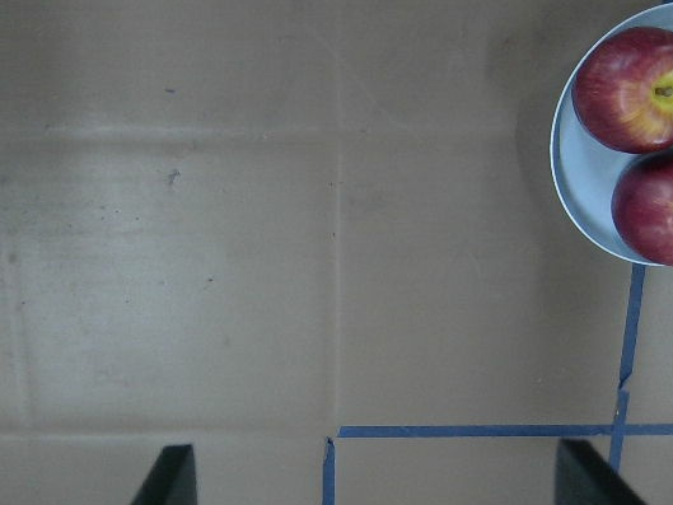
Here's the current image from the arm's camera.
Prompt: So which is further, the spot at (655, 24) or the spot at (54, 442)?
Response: The spot at (54, 442)

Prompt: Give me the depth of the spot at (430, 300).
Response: Approx. 45.5 centimeters

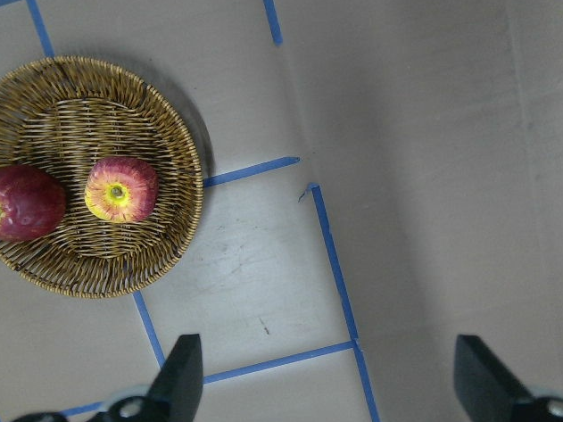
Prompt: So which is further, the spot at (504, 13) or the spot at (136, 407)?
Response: The spot at (504, 13)

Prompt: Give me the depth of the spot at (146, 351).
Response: Approx. 51.5 centimeters

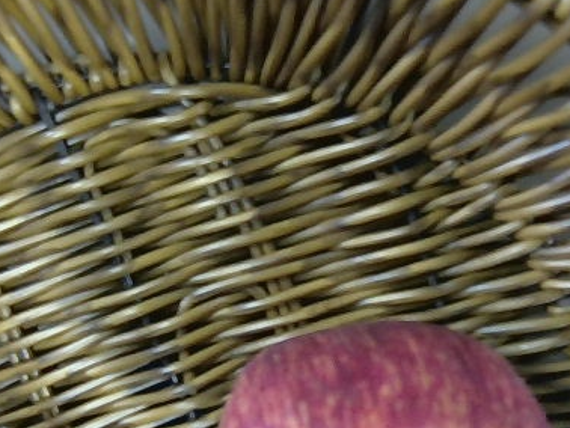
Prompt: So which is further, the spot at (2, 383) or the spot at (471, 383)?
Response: The spot at (2, 383)

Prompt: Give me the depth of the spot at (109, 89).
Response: Approx. 16.5 centimeters

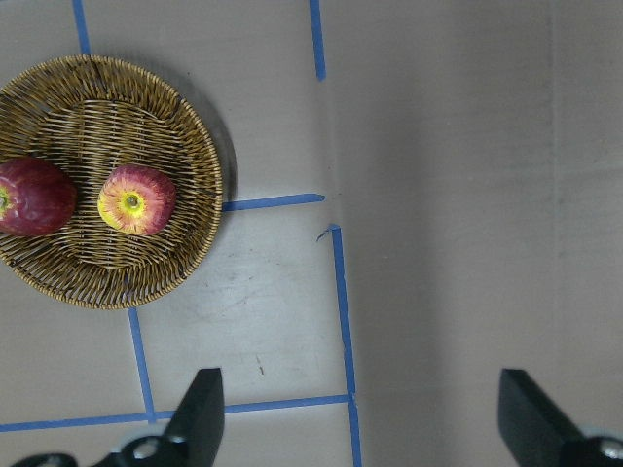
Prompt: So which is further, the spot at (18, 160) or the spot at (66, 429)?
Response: The spot at (66, 429)

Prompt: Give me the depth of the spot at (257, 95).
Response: Approx. 46.7 centimeters

